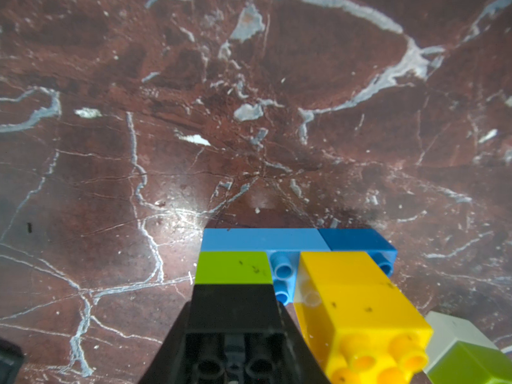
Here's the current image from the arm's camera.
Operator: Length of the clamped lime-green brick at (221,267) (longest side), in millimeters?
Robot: Estimated 31 mm.
